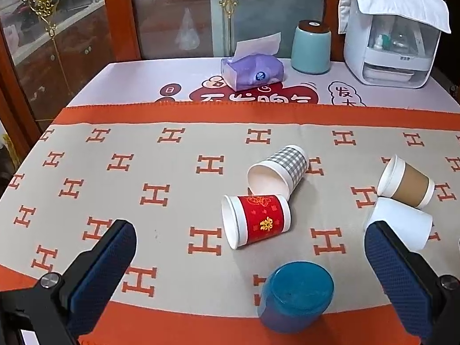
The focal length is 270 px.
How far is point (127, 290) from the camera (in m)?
0.30
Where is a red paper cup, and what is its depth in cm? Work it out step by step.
Location: (252, 218)
Edges: (256, 195), (256, 241)
Size in pixels = 241 - 195 = 46 px
Actual size: about 6.0 cm
Depth = focal length * actual size / size in pixels = 270 * 6.0 / 46 = 35.2 cm
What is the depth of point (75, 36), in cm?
84.2
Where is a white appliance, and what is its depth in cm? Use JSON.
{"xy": [392, 22], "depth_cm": 60.1}
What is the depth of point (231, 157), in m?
0.49
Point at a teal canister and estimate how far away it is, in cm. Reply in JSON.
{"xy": [311, 42], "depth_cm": 68.3}
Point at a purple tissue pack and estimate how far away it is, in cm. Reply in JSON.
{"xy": [254, 70], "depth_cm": 65.6}
